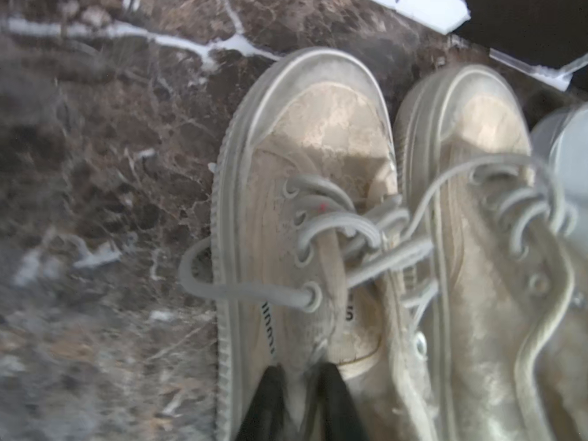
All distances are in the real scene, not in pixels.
The vector from the spot at pixel x=289, y=120 to the spot at pixel x=70, y=28 has a length of 14.1 cm.
The z-distance from the camera to the spot at pixel x=289, y=120 is 14.5 cm.
From the viewpoint of this photo, the spot at pixel x=70, y=28 is 16.8 cm away.
Behind the spot at pixel x=306, y=83, at a greater camera distance, sits the spot at pixel x=540, y=50, by 14.1 cm.
A string stretched from the spot at pixel x=31, y=241 to the spot at pixel x=27, y=192 would measure 2.3 cm.
Seen from the camera, the spot at pixel x=582, y=86 lies at a depth of 32.4 cm.
The estimated depth of the spot at pixel x=27, y=192 from the camera is 14.8 cm.
Seen from the camera, the spot at pixel x=31, y=241 lies at a depth of 14.5 cm.
